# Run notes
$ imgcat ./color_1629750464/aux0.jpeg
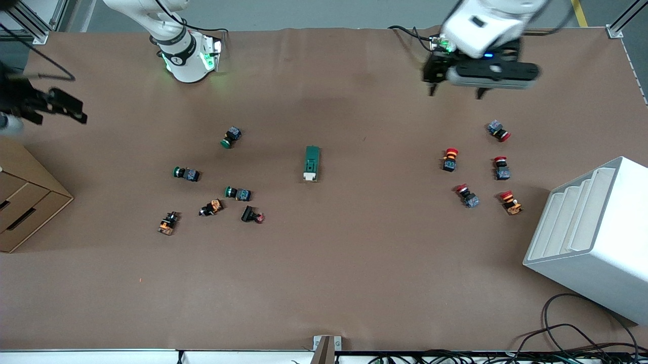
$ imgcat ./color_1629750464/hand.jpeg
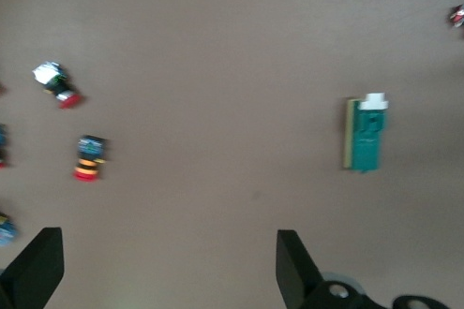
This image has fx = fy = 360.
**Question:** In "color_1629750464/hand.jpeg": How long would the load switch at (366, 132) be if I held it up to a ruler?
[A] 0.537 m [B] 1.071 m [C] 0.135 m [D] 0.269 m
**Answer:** [C] 0.135 m

